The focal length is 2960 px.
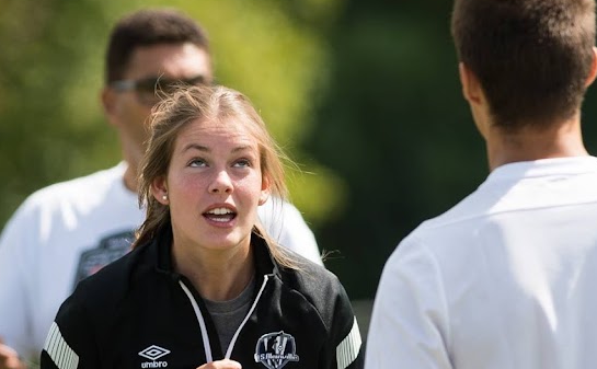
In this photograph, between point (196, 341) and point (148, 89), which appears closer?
point (196, 341)

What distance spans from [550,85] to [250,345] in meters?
1.22

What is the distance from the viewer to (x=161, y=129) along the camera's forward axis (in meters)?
8.12

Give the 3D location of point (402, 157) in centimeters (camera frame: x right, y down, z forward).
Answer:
(244, -64, 6940)

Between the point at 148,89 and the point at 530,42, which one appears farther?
the point at 148,89

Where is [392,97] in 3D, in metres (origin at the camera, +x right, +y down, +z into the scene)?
(2.19, -2.02, 68.97)

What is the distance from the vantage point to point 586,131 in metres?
70.3

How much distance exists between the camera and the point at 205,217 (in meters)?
7.70

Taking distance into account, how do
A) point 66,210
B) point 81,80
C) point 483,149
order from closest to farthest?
point 66,210, point 81,80, point 483,149

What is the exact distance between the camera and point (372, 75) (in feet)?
224

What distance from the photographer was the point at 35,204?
34.3 feet

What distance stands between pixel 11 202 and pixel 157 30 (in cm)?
3065

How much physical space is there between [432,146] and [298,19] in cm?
1679

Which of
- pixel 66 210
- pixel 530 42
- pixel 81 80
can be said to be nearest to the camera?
pixel 530 42

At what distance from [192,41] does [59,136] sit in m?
29.6

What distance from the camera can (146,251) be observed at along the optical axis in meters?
7.93

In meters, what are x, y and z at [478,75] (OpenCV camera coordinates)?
(0.43, -0.26, 7.00)

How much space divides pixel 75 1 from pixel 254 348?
108 ft

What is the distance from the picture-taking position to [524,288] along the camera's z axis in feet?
21.8

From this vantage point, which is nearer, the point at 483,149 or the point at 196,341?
the point at 196,341

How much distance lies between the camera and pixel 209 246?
7.70 metres

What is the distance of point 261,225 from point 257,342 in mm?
609

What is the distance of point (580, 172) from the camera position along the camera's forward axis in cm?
691
